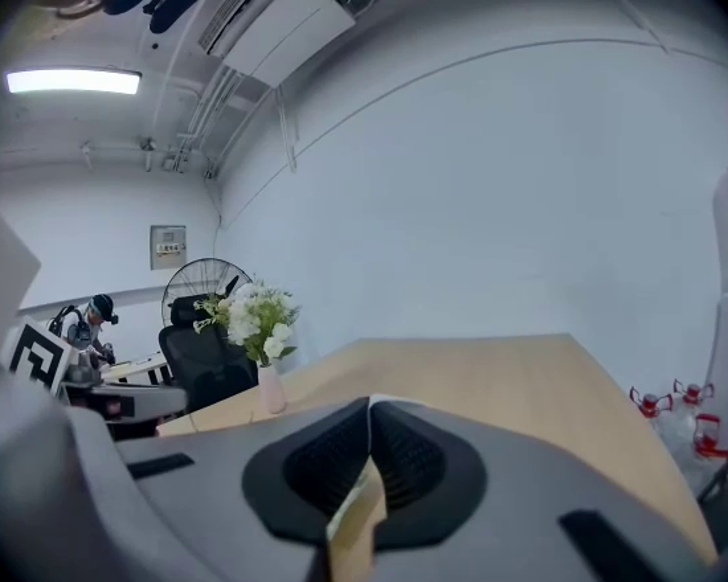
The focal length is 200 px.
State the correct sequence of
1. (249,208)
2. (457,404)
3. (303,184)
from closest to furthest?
(457,404) < (303,184) < (249,208)

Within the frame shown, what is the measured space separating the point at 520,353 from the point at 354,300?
86.4 cm

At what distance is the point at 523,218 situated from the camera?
63.1 cm

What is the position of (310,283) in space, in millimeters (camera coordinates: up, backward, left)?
(52, -1375, 371)

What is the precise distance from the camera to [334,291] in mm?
1248

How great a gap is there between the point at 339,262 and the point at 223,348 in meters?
0.836

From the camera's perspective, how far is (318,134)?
1236 millimetres

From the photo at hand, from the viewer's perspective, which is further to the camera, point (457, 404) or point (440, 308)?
point (440, 308)

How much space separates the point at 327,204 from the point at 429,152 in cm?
67.3

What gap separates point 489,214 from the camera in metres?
0.708

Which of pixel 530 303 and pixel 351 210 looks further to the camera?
pixel 351 210

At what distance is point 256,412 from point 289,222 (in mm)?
1349

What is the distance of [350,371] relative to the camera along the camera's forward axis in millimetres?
668

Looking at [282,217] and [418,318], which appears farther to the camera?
[282,217]

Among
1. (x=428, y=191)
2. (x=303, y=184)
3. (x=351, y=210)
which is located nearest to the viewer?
(x=428, y=191)

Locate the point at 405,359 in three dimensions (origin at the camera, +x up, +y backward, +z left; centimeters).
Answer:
(-24.8, -69.1, -15.0)

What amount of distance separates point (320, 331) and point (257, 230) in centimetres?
119.0

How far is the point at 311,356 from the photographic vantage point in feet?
4.811

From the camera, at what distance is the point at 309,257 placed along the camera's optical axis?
1363 millimetres

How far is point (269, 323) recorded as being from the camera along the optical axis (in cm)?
39.9

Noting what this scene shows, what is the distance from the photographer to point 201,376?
33.53 inches

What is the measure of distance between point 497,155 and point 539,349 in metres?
0.780

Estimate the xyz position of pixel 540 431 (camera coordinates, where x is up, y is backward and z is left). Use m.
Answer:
(-0.229, -0.212, -0.288)
